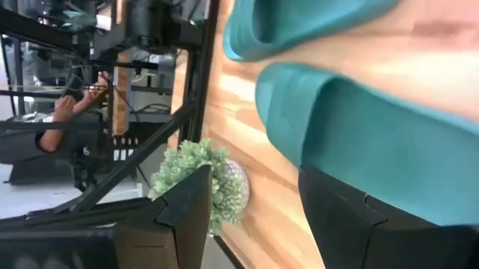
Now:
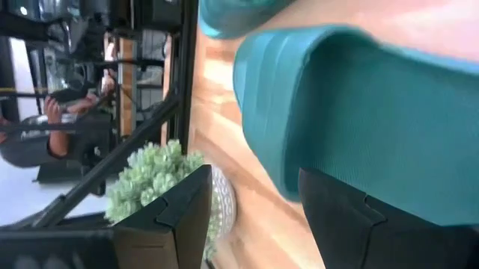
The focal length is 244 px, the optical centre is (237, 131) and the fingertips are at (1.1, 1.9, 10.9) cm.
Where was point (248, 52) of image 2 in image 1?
[271, 77]
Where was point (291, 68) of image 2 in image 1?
[309, 96]
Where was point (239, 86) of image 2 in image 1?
[260, 99]
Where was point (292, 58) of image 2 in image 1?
[309, 89]
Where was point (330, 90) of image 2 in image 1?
[330, 109]
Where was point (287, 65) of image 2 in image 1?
[305, 93]
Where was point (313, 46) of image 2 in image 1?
[323, 84]
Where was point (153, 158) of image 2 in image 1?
[192, 150]
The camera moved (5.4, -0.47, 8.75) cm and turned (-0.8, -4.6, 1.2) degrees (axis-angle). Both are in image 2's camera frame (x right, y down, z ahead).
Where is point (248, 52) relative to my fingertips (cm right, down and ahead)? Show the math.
Same point in image 1: (271, 77)
Lens distortion: small
Without the rotation = (271, 77) rotated by (0.8, 4.6, -1.2) degrees = (290, 72)
Disparity in x = 290 - 248 = 42 px
Pixels from centre = 290 - 237 = 53 px
Depth = (focal length * move right - pixels from centre * move ahead) / disparity = (244 * 5.4 - 53 * 8.75) / 42 = (1317.6 - 463.75) / 42 = 853.85 / 42 = 20.3 cm
Right of the camera = (x - centre x) * depth / focal length = (248 - 237) * 20.3 / 244 = 0.9 cm
Down from the camera = (y - centre y) * depth / focal length = (52 - 131) * 20.3 / 244 = -6.6 cm
From the fingertips = (right, down, depth) - fingertips = (0.9, -6.6, 20.3) - (1.1, 1.9, 10.9) = (-0.2, -8.5, 9.4) cm
Would closing now pinch that exact spot? no
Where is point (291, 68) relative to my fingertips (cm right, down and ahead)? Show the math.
Same point in image 1: (309, 96)
Lens distortion: small
Without the rotation = (309, 96) rotated by (0.8, 4.6, -1.2) degrees = (330, 90)
Disparity in x = 330 - 291 = 39 px
Pixels from centre = 330 - 237 = 93 px
Depth = (focal length * move right - pixels from centre * move ahead) / disparity = (244 * 5.4 - 93 * 8.75) / 39 = (1317.6 - 813.75) / 39 = 503.85 / 39 = 12.9 cm
Right of the camera = (x - centre x) * depth / focal length = (291 - 237) * 12.9 / 244 = 2.9 cm
Down from the camera = (y - centre y) * depth / focal length = (68 - 131) * 12.9 / 244 = -3.3 cm
From the fingertips = (right, down, depth) - fingertips = (2.9, -3.3, 12.9) - (1.1, 1.9, 10.9) = (1.8, -5.2, 2.0) cm
Would closing now pinch that exact spot? no
